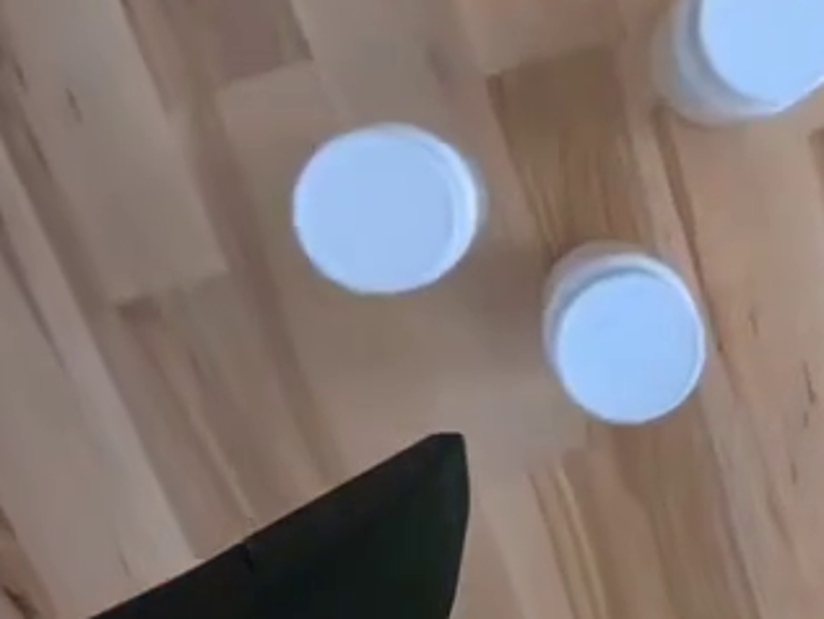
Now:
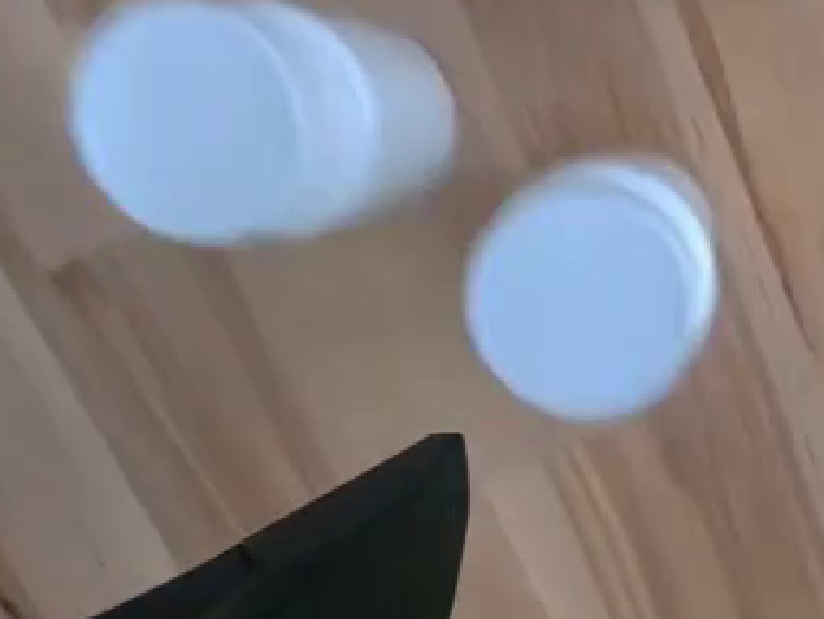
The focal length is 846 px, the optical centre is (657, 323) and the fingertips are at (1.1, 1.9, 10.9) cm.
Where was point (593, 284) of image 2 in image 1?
[643, 332]
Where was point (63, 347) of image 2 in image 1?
[117, 366]
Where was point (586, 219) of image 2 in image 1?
[636, 291]
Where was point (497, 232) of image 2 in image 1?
[557, 293]
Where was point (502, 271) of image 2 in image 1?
[585, 320]
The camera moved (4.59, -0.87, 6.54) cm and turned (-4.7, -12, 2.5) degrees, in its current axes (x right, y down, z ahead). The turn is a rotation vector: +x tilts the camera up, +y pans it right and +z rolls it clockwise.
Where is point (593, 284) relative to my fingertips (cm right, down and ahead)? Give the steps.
Same point in image 1: (643, 332)
Lens distortion: small
Corrected for the turn = (643, 332) rotated by (4.7, 12, -2.5) degrees = (821, 258)
Shift in x = 821 - 593 = 228 px
Pixels from centre = 821 - 657 = 164 px
Depth = (focal length * move right - pixels from centre * move ahead) / shift = (846 * 4.59 - 164 * 6.54) / 228 = (3883.14 - 1072.56) / 228 = 2810.58 / 228 = 12.3 cm
Right of the camera = (x - centre x) * depth / focal length = (593 - 657) * 12.3 / 846 = -0.9 cm
Down from the camera = (y - centre y) * depth / focal length = (284 - 323) * 12.3 / 846 = -0.6 cm
From the fingertips = (right, down, depth) - fingertips = (-0.9, -0.6, 12.3) - (1.1, 1.9, 10.9) = (-2.0, -2.5, 1.4) cm
Between the fingers? no
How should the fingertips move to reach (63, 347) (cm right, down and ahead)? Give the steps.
Same point in image 1: (117, 366)
Lens distortion: small
Corrected for the turn = (117, 366) rotated by (4.7, 12, -2.5) degrees = (341, 313)
Shift in x = 341 - 63 = 278 px
Pixels from centre = 341 - 657 = -316 px
Depth = (focal length * move right - pixels from centre * move ahead) / shift = (846 * 4.59 - (-316) * 6.54) / 278 = (3883.14 - (-2066.64)) / 278 = 5949.78 / 278 = 21.4 cm
Right of the camera ~ -15.2 cm
Down from the camera ~ 0.6 cm
From the fingertips = (right, down, depth) - fingertips = (-15.2, 0.6, 21.4) - (1.1, 1.9, 10.9) = (-16.3, -1.3, 10.5) cm
Between the fingers? no
